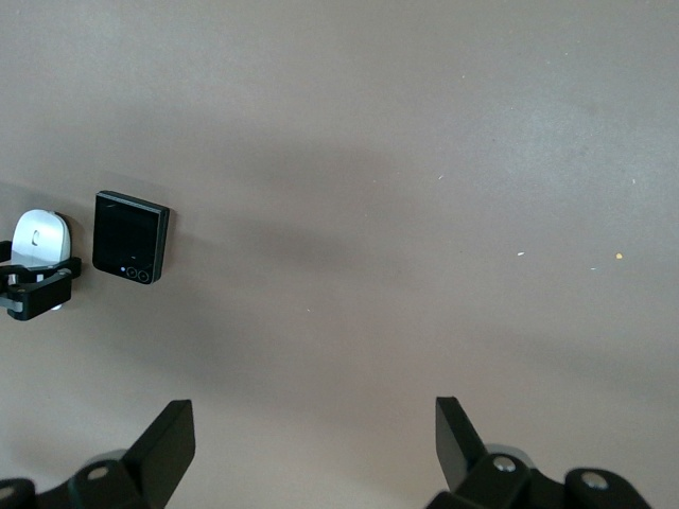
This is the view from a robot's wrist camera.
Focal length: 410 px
Query: Would the gripper's fingertips be past the mouse after a 50 cm push forward?
Result: yes
Query: In the camera view, which horizontal direction from the gripper is the phone in?
Result: left
Query: Relative to the mouse at (40, 239), where is the phone at (129, 235) along the camera's left/right, up/down and forward/back axes? (Unit: centimeters)
Result: 10.2 cm right / 0.3 cm up / 1.5 cm back
